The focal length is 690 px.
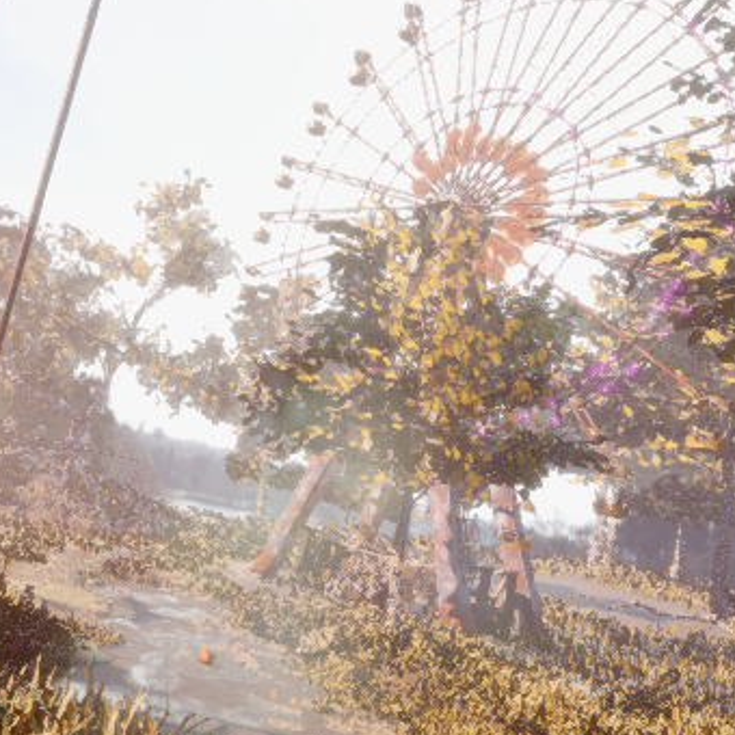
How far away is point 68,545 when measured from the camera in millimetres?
36684

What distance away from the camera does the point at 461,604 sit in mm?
37310

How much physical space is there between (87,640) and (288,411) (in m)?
11.2

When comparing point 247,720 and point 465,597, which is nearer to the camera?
point 247,720

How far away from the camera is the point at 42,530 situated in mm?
43656

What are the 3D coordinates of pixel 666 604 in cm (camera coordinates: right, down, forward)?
(2852, 2341, 7383)

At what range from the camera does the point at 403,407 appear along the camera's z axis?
2500 centimetres

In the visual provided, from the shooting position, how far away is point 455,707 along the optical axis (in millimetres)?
20221

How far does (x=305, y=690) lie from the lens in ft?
73.1

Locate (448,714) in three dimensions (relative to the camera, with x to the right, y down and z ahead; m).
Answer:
(2.16, 10.13, 20.77)

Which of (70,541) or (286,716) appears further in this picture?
(70,541)

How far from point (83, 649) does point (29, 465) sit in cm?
4498

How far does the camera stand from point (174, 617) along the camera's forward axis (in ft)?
93.3

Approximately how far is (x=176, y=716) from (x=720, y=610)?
61109 mm

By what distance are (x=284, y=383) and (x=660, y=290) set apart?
163 ft

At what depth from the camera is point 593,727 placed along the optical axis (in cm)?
1610

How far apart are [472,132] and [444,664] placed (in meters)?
37.2

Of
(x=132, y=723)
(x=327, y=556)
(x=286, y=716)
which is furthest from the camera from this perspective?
(x=327, y=556)

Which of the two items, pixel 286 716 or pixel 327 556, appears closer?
pixel 286 716

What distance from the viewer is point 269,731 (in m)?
17.4

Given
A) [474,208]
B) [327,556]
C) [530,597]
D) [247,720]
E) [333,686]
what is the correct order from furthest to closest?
[474,208] > [327,556] > [530,597] > [333,686] > [247,720]

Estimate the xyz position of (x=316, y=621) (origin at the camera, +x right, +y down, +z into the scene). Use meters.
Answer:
(-2.33, 10.65, 28.89)

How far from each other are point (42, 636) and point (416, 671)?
12854 millimetres
